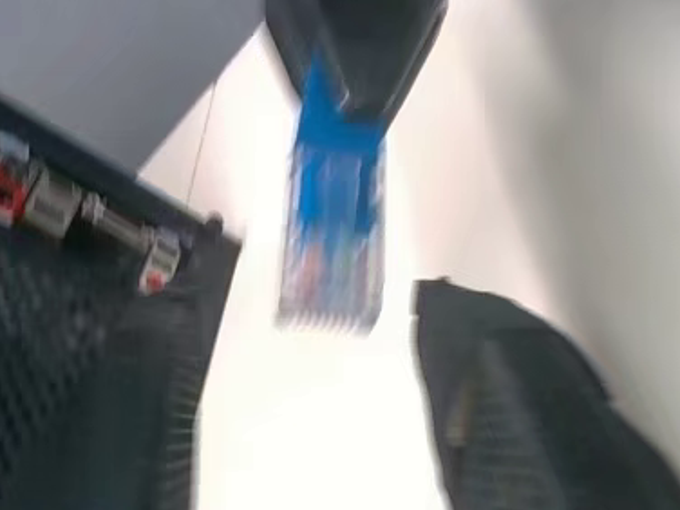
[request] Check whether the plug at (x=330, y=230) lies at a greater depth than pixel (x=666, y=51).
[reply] No
